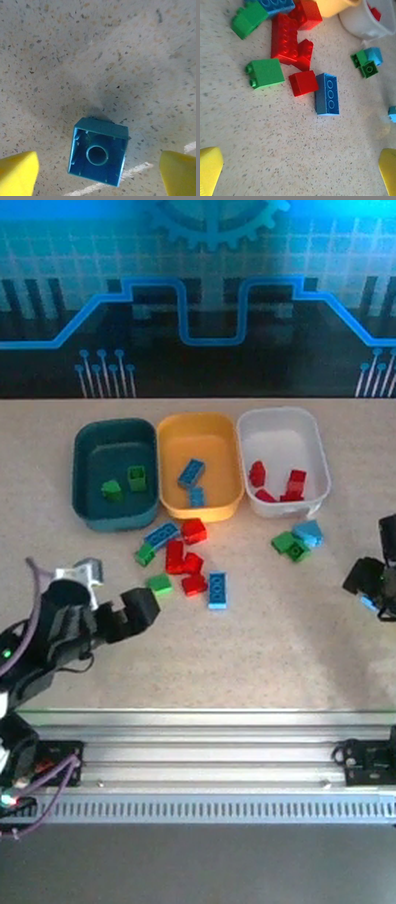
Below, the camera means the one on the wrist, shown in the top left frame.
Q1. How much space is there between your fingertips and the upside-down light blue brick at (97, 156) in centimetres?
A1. Distance is 0.7 cm.

